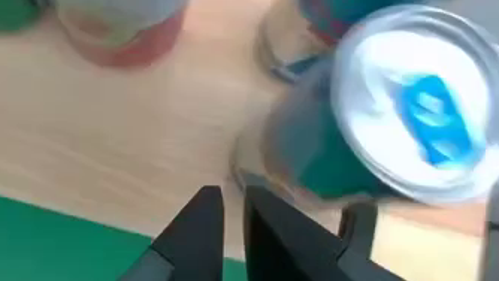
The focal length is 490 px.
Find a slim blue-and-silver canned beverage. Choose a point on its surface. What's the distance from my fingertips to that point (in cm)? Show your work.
Where the fingertips would meet: pixel (243, 210), depth ~ 10.9 cm
Slim blue-and-silver canned beverage: pixel (393, 124), depth ~ 12.8 cm
Forward = object depth - fingertip depth = 12.8 - 10.9 = 1.9 cm
Right of the fingertips ~ 4.1 cm
Down from the fingertips ~ -1.9 cm
Total distance = sqrt(forward**2 + right**2 + down**2) = sqrt(1.9**2 + 4.1**2 + (-1.9)**2) = 4.9 cm
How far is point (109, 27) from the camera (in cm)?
19.3
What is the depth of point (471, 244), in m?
0.409
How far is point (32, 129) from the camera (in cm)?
24.3
